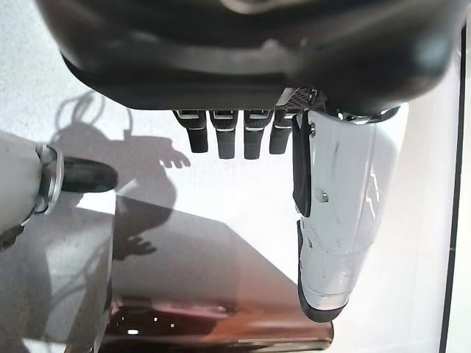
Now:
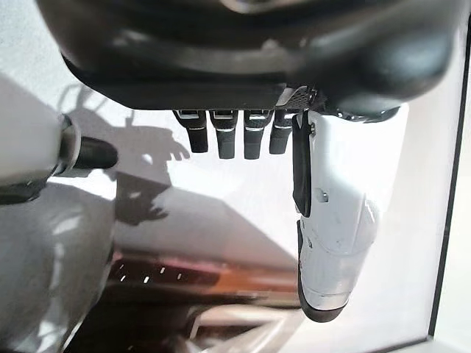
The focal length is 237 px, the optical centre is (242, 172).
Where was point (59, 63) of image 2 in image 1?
[57, 77]
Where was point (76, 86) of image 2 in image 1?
[72, 100]
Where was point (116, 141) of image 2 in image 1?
[113, 158]
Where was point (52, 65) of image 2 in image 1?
[49, 79]
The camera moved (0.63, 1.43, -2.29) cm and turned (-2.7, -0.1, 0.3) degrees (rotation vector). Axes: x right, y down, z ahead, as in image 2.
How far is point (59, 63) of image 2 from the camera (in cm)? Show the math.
Same point in image 1: (57, 77)
Lens distortion: small
Without the rotation = (57, 77) rotated by (2.7, 0.1, -0.3) degrees = (53, 65)
Disparity in x = 53 − 59 = -6 px, too small to triangulate
Depth ≈ 47.2 cm
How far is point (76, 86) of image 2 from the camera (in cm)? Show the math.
Same point in image 1: (72, 100)
Lens distortion: small
Without the rotation = (72, 100) rotated by (2.7, 0.1, -0.3) degrees = (70, 89)
Disparity in x = 70 − 76 = -6 px, too small to triangulate
Depth ≈ 48.6 cm
